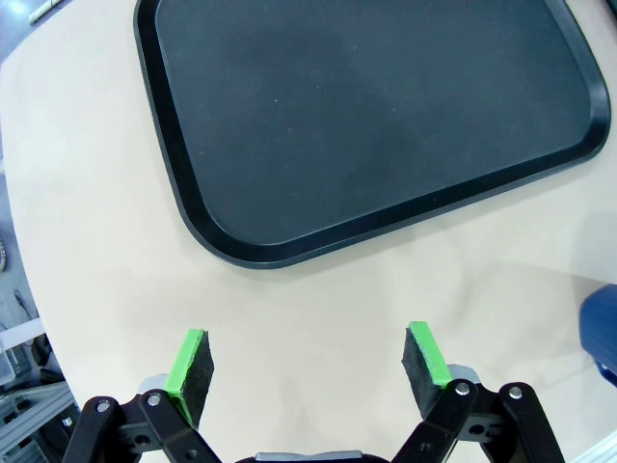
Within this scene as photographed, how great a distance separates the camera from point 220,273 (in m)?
0.23

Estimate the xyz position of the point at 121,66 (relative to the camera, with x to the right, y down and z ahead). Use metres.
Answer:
(-0.148, -0.136, 0.226)

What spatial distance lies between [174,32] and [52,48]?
141mm

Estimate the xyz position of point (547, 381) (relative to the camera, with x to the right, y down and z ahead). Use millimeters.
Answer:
(199, 120, 225)

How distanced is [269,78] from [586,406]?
1.291 feet

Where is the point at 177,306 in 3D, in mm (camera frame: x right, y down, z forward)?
(-94, 50, 237)

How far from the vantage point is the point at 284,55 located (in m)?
0.22

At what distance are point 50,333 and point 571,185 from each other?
1.495 feet

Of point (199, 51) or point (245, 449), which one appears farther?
point (245, 449)

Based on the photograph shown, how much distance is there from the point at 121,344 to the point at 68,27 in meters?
0.29

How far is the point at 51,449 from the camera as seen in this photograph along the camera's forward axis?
94.5cm

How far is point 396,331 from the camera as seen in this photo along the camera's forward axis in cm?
22.9

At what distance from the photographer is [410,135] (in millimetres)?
216

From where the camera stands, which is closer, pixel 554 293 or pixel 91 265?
pixel 554 293

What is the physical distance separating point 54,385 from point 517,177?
5.241 ft

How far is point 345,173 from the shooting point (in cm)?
22.1

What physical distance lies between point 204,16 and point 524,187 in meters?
0.27

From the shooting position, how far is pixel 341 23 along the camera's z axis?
0.697 feet

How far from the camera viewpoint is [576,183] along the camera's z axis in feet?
0.69

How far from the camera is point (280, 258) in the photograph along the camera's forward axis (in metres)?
0.22
